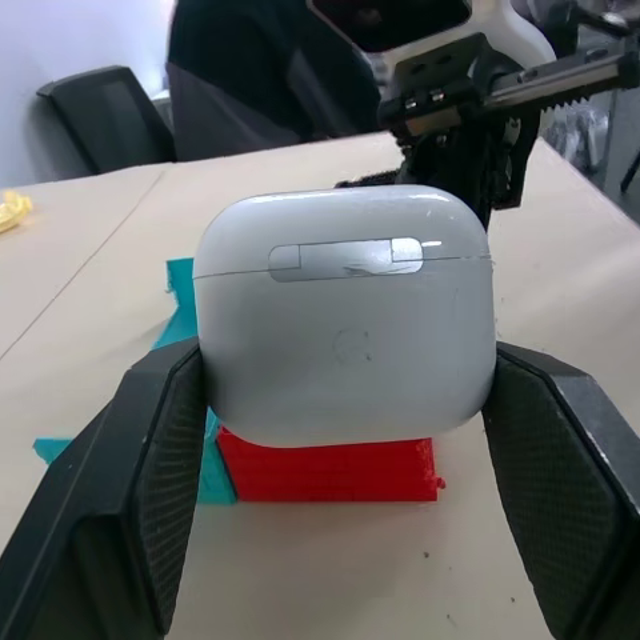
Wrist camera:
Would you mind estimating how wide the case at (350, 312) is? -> 5.1 cm
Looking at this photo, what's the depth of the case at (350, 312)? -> 8.6 cm
